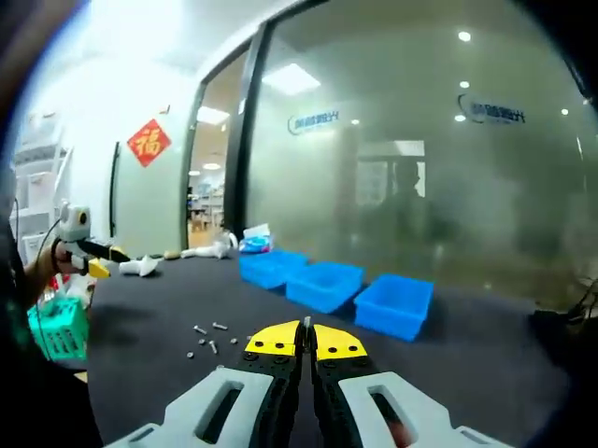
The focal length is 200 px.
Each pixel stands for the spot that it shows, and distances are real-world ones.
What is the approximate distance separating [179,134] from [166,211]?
710 mm

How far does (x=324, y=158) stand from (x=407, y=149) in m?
0.290

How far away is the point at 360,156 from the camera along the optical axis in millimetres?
582

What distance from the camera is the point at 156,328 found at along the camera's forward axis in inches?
8.78

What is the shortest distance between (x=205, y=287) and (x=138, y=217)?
1.456 meters

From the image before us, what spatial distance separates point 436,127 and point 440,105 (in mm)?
79

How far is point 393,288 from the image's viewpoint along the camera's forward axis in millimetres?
396

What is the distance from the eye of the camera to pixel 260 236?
76.5 centimetres

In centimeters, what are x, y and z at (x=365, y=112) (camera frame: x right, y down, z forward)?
(18.9, -38.9, 55.0)

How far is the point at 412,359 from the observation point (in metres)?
0.203

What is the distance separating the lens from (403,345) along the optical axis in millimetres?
238

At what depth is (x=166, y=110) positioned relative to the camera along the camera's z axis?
120.1cm

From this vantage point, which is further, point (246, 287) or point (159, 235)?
point (159, 235)

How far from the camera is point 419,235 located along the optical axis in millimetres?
495

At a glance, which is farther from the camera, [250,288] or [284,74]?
[284,74]

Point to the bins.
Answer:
[331, 288]

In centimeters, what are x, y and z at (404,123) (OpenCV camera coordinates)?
(28.6, -32.0, 48.0)

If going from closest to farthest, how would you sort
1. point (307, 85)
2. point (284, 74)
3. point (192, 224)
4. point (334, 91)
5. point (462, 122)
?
point (462, 122)
point (334, 91)
point (307, 85)
point (284, 74)
point (192, 224)
